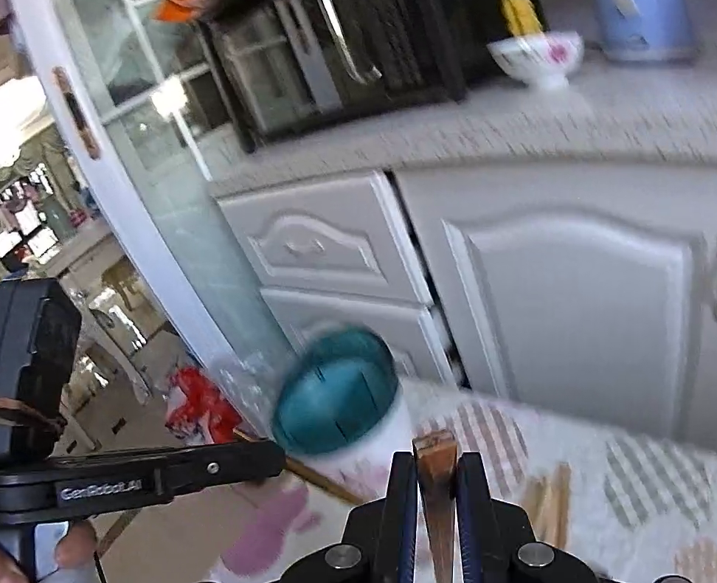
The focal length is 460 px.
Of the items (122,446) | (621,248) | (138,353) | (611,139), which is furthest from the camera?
(138,353)

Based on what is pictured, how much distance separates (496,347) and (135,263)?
2.257 ft

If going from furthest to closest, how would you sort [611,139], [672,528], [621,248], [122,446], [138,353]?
[138,353]
[122,446]
[621,248]
[611,139]
[672,528]

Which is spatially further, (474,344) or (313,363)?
(474,344)

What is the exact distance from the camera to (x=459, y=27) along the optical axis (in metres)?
0.566

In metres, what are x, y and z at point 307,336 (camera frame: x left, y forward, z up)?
(0.111, 0.978, -0.096)

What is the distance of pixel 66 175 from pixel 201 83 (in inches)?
74.57

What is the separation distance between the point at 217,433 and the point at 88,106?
0.853 m

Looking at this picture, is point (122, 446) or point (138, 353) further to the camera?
point (138, 353)

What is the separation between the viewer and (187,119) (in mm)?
892

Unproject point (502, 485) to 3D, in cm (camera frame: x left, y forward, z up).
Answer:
(-12.7, 36.6, -17.3)

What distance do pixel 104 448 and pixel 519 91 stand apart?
81.41 inches

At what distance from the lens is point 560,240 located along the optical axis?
477 millimetres

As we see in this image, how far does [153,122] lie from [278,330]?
57.0cm

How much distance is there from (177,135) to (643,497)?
39.20 inches

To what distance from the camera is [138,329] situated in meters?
2.856

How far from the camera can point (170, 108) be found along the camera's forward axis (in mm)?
854

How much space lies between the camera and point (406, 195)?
1.948 feet

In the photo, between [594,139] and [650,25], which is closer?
[594,139]

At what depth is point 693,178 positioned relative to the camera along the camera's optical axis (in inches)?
12.81

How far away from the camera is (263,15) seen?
66.9cm

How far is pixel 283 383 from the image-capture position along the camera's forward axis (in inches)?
16.28

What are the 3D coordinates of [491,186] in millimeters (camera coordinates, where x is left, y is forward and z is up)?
(-148, 494, 123)
